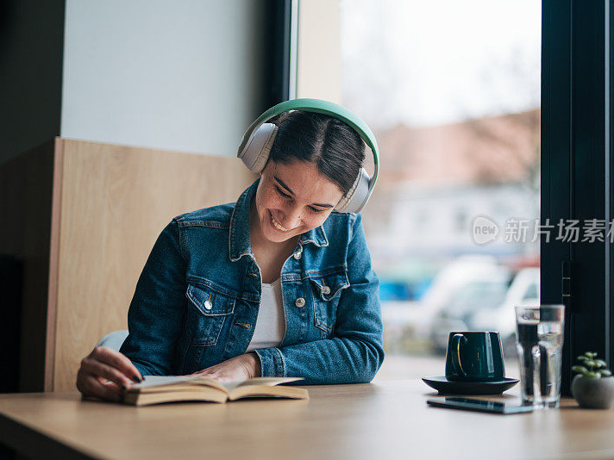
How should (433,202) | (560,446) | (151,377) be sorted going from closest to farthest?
(560,446) → (151,377) → (433,202)

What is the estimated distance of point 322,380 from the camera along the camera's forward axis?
5.03 ft

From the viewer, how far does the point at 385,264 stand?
120 inches

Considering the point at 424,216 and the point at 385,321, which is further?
the point at 424,216

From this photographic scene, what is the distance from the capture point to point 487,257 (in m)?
2.07

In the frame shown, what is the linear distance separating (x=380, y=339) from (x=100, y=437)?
2.97ft

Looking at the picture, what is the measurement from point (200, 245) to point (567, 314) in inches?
33.9

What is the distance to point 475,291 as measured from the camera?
8.12 feet

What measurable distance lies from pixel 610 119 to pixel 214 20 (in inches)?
67.9

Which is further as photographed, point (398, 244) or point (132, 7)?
point (398, 244)

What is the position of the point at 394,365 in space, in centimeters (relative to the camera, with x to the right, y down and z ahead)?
(34, 52, 263)

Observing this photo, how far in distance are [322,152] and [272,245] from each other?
0.31 metres

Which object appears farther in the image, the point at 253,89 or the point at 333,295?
the point at 253,89

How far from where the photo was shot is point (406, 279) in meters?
3.22

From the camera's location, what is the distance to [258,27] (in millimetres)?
2871

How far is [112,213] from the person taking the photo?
2.36 meters

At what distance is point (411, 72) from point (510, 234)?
2.94ft

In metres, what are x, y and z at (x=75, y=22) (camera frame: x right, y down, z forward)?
(-0.82, -0.74, 2.45)

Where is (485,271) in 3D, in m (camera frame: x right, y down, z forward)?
(0.57, 0.13, 2.18)

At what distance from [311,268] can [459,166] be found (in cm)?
110

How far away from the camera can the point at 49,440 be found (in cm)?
87

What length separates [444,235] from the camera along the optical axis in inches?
106

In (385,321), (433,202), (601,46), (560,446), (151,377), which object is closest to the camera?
(560,446)
